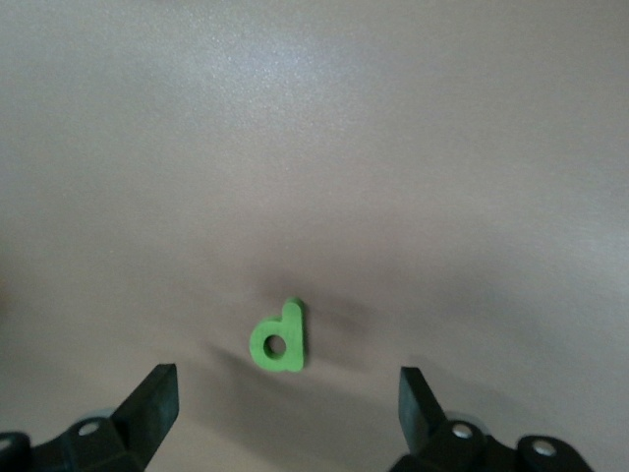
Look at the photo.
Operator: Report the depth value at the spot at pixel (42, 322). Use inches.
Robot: 7.4 inches.
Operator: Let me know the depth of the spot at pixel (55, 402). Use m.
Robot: 0.195 metres.
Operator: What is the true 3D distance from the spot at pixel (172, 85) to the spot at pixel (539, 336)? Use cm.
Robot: It comes to 19.3 centimetres.
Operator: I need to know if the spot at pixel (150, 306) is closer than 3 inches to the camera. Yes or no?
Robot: No.
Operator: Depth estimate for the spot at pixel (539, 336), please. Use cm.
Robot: It's 16.3 centimetres away.
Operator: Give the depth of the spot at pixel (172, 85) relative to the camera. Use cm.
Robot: 16.4 centimetres, roughly.
